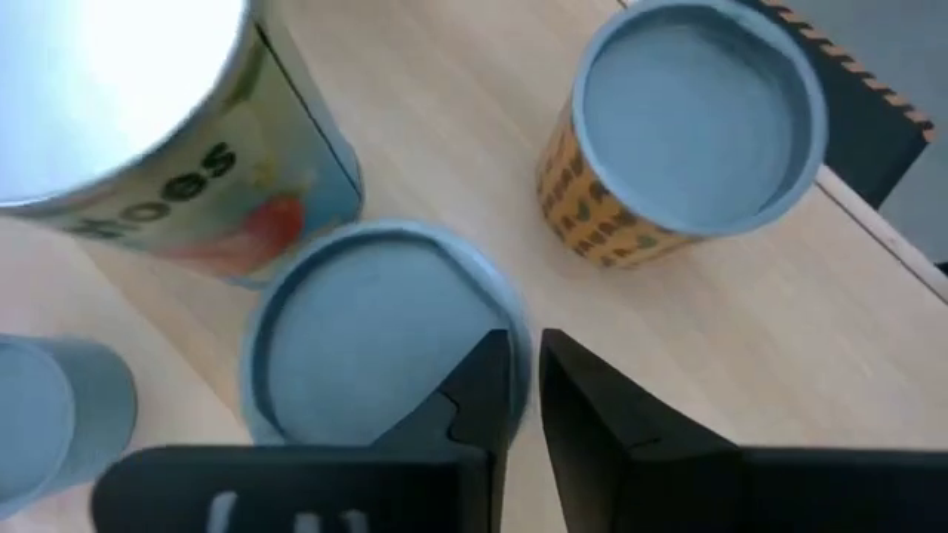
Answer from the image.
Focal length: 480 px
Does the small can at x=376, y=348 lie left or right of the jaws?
left

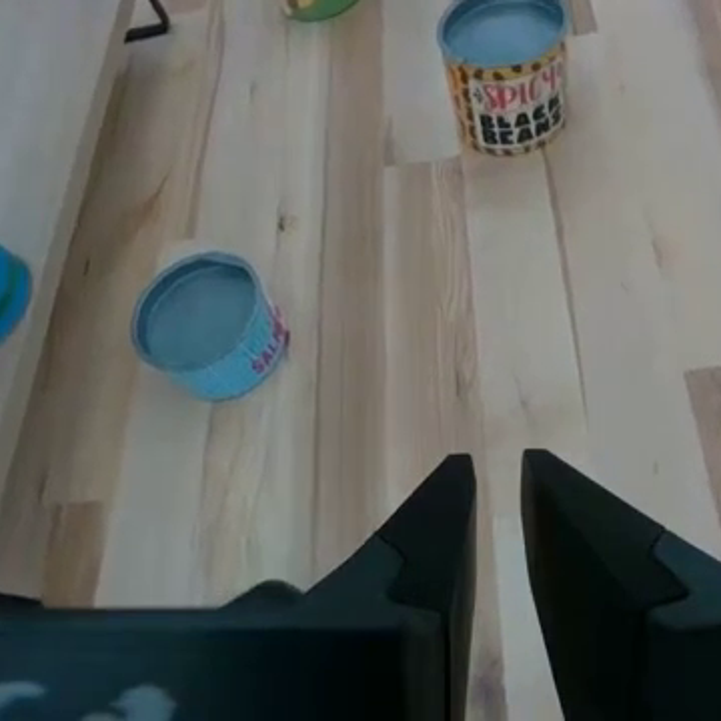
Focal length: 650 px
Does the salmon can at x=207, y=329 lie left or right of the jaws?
left

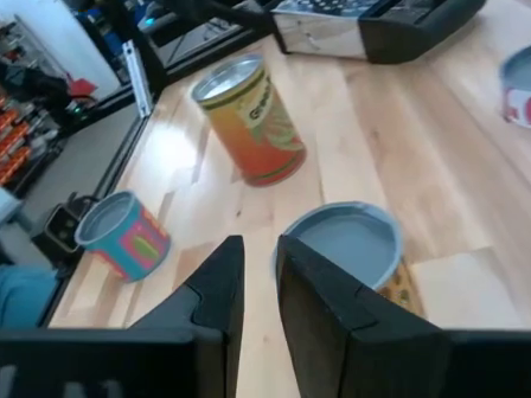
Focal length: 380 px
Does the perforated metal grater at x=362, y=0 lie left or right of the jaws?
right

